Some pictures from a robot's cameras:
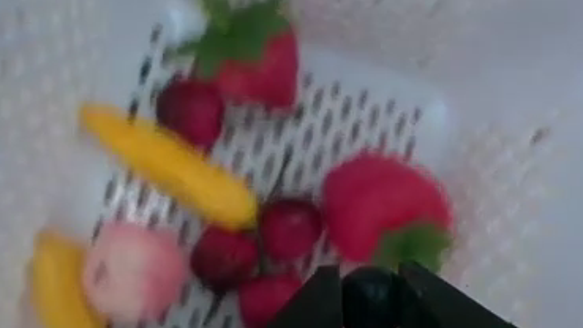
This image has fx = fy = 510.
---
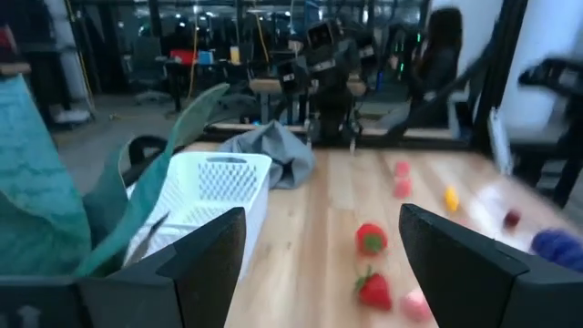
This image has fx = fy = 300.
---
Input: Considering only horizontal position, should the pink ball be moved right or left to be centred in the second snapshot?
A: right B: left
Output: B
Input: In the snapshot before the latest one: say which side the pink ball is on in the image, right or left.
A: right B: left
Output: B
